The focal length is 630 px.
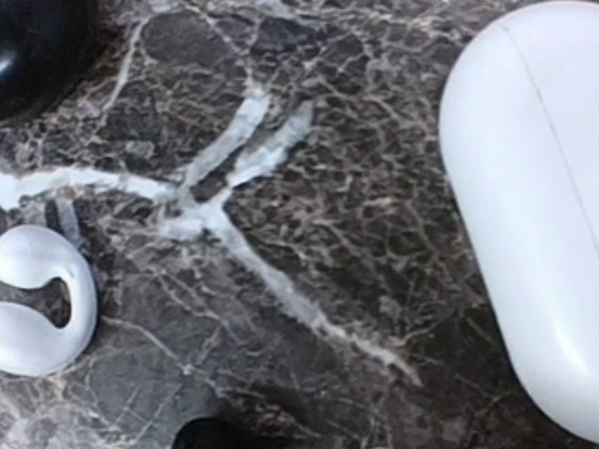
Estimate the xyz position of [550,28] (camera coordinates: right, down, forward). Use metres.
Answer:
(0.034, -0.027, 0.079)

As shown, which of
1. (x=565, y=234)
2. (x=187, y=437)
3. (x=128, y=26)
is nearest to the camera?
(x=565, y=234)

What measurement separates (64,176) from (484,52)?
82mm

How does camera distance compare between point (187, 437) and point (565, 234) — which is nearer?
point (565, 234)

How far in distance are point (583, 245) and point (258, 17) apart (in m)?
0.07

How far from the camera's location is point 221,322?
10.7 cm

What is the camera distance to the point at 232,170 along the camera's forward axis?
0.11 m

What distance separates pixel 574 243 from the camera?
0.243 ft

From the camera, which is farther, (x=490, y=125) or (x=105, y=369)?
(x=105, y=369)

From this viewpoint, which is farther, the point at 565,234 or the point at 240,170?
the point at 240,170

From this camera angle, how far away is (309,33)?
110 millimetres

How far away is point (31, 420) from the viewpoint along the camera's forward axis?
0.374 feet

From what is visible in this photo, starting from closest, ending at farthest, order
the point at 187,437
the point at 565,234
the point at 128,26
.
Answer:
the point at 565,234 < the point at 187,437 < the point at 128,26

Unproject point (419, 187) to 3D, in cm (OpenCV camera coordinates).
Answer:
(2.0, -0.6, 10.2)

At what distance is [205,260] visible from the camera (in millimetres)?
109

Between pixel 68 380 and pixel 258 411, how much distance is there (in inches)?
1.52

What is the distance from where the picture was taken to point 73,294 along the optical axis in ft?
0.35

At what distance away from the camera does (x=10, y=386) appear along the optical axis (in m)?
0.12

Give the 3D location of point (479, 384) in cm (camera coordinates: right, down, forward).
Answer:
(2.9, 2.6, 9.5)

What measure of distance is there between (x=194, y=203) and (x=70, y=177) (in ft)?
0.09

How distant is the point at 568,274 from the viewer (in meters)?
0.07

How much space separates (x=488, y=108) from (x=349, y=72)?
0.108ft

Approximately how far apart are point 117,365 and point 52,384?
0.02 m
